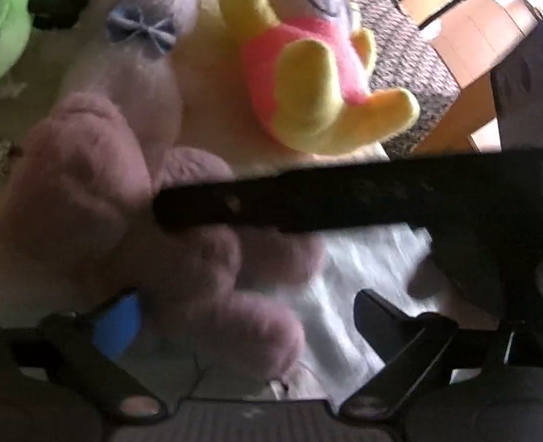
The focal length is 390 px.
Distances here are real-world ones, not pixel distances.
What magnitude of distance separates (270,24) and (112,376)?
216mm

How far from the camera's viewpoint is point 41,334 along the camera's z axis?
0.265 feet

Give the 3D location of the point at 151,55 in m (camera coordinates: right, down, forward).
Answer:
(-0.062, -0.085, 0.178)

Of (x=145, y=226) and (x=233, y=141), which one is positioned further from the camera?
(x=233, y=141)

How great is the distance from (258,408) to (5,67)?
17.7cm

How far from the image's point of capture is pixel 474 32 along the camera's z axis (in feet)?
6.349

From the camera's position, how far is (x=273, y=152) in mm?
240

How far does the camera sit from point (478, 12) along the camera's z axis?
1845 millimetres

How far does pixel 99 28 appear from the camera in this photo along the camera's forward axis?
16.5cm

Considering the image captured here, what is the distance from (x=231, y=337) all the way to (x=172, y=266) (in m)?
0.037

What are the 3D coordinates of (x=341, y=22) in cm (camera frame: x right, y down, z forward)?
(4.9, -13.5, 23.5)

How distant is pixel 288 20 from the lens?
22.0cm

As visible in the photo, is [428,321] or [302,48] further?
[302,48]

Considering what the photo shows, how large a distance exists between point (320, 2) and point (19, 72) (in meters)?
0.195

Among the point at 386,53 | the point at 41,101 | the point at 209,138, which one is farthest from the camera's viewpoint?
the point at 386,53

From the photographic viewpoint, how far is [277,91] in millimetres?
204

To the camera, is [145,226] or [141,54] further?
[141,54]

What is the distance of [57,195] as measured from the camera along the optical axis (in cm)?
11.2

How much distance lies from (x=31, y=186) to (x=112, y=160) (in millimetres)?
30

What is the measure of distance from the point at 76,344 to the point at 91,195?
0.056 meters

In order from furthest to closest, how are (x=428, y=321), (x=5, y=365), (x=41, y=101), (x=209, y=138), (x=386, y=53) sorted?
(x=386, y=53) > (x=209, y=138) > (x=41, y=101) > (x=428, y=321) > (x=5, y=365)

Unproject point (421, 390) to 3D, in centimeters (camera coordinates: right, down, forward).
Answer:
(3.1, 3.5, 6.9)

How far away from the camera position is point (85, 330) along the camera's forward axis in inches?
3.53
